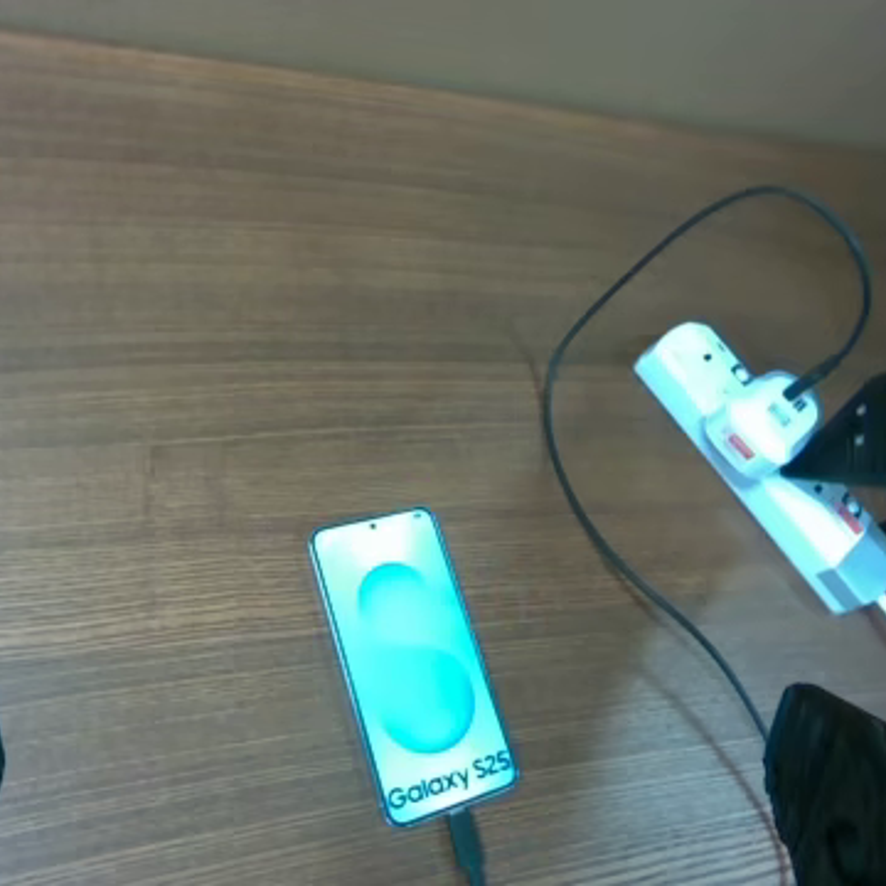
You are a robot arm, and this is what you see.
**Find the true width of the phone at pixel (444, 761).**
0.069 metres

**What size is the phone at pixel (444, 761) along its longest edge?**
0.146 metres

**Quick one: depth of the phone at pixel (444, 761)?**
0.380 metres

